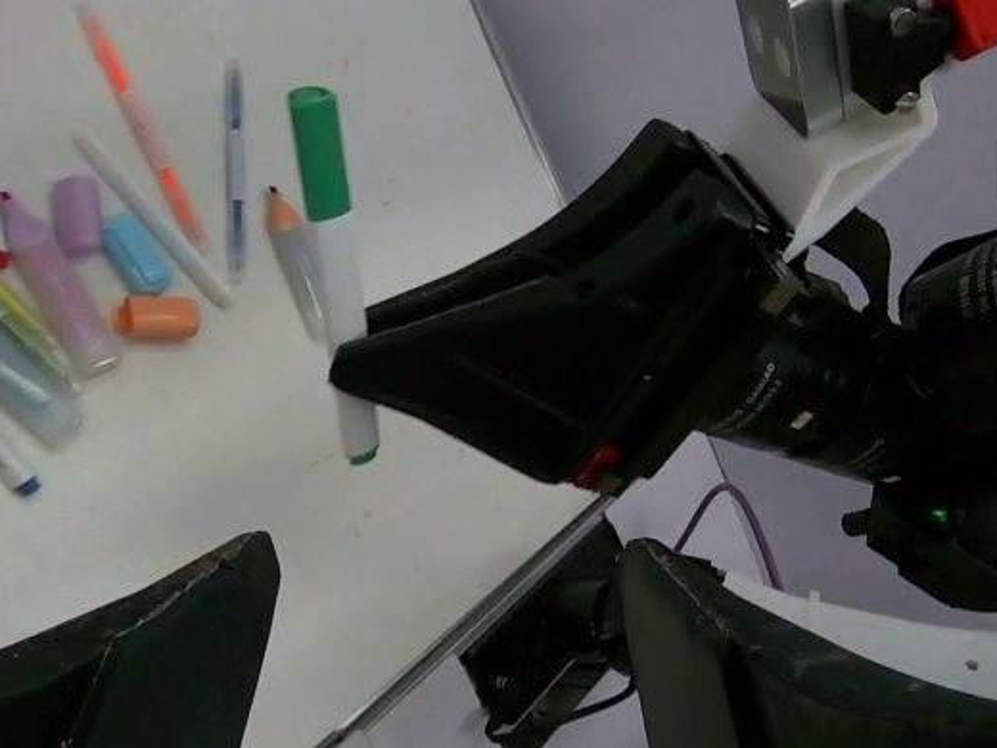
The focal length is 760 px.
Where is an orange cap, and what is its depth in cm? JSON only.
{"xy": [144, 317], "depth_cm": 42.5}
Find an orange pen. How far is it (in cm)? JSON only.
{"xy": [135, 114], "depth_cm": 44.7}
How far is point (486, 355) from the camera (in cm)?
21.6
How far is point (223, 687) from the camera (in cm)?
12.1
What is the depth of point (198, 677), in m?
0.111
